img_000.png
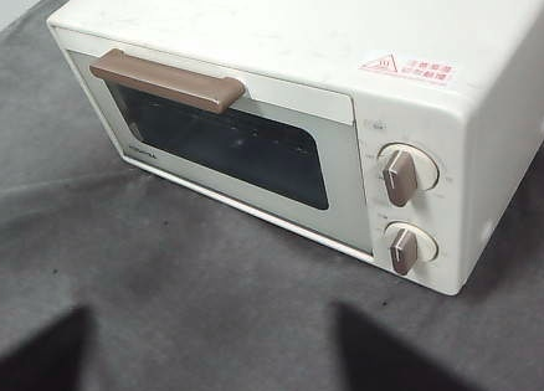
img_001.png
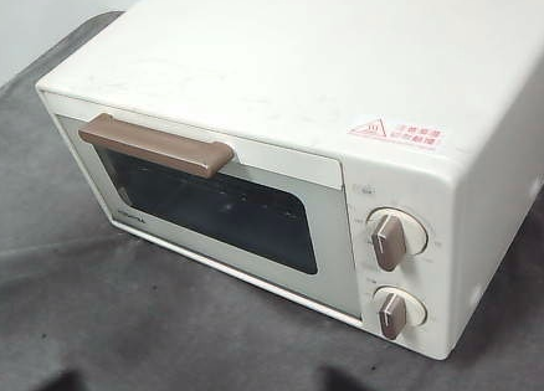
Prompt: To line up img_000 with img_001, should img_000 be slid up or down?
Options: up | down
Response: down

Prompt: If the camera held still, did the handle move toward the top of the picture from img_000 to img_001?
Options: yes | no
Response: no

